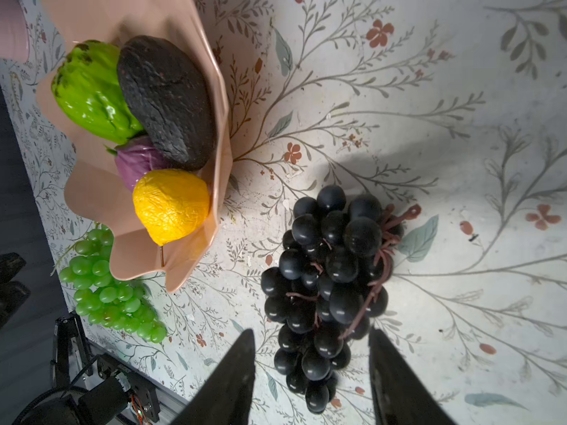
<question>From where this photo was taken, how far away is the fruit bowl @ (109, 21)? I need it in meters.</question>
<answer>0.203 m</answer>
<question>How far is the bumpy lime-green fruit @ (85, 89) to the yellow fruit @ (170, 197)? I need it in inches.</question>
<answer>4.0 in</answer>
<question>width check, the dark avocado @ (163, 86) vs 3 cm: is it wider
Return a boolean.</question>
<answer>True</answer>
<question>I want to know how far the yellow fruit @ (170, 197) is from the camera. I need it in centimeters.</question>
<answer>17.1 cm</answer>
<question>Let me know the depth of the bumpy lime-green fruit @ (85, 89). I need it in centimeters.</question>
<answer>17.7 cm</answer>
